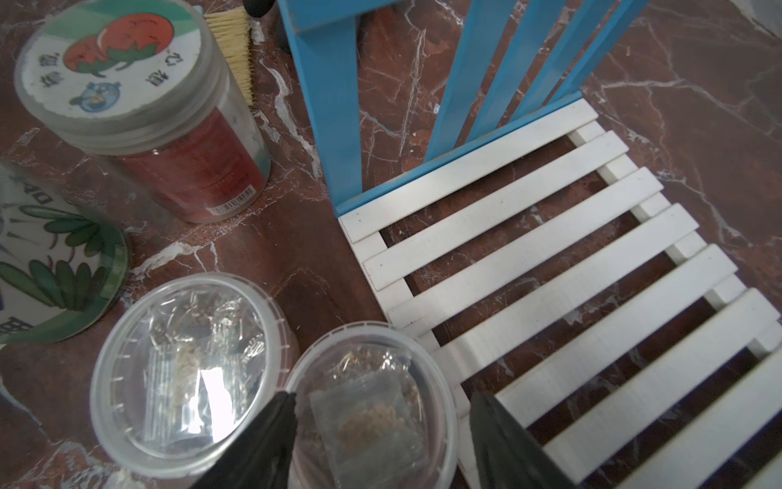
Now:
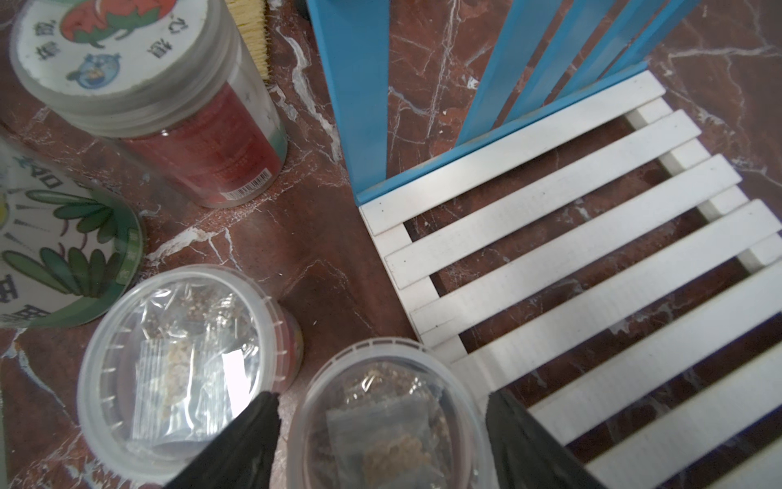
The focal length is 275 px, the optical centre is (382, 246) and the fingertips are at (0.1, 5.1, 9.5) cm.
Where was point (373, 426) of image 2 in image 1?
[352, 401]
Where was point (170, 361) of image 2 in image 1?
[178, 364]
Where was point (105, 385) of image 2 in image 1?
[114, 393]
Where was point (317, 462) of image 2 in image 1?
[305, 442]
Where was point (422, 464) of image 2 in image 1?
[397, 428]
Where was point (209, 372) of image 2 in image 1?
[217, 370]
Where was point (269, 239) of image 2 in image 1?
[253, 250]
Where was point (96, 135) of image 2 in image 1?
[90, 154]
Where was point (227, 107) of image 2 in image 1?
[215, 129]
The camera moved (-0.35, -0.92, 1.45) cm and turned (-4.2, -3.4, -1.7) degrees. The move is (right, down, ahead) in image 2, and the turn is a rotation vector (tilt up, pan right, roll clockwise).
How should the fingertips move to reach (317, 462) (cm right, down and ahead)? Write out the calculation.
Match in image 1: (305, 442)
Lens distortion: small
Corrected for the turn = (305, 442) rotated by (4.2, 3.4, 1.7) degrees = (320, 409)
Disparity in y = 409 - 462 = -53 px
Pixels from centre = 409 - 246 = 163 px
Depth = (focal length * move down - pixels from centre * move ahead) / disparity = (275 * (-0.92) - 163 * 1.45) / (-53) = (-253 - 236.35) / (-53) = -489.35 / (-53) = 9.2 cm
Right of the camera ~ -2.2 cm
Down from the camera ~ 6.8 cm
Offset = (right, down, depth) - fingertips = (-2.2, 6.8, 9.2) - (0.1, 5.1, 9.5) = (-2.3, 1.7, -0.3) cm
If I closed now, would that point be between the fingertips? maybe
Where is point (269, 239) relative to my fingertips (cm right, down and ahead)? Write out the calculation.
Match in image 1: (253, 250)
Lens distortion: small
Corrected for the turn = (253, 250) rotated by (4.2, 3.4, 1.7) degrees = (272, 226)
Disparity in y = 226 - 239 = -13 px
Pixels from centre = 226 - 246 = -20 px
Depth = (focal length * move down - pixels from centre * move ahead) / disparity = (275 * (-0.92) - (-20) * 1.45) / (-13) = (-253 - (-29)) / (-13) = -224 / (-13) = 17.2 cm
Right of the camera = (x - centre x) * depth / focal length = (269 - 382) * 17.2 / 275 = -7.1 cm
Down from the camera = (y - centre y) * depth / focal length = (239 - 246) * 17.2 / 275 = -0.4 cm
Offset = (right, down, depth) - fingertips = (-7.1, -0.4, 17.2) - (0.1, 5.1, 9.5) = (-7.2, -5.5, 7.7) cm
If I closed now, would that point be between the fingertips? no
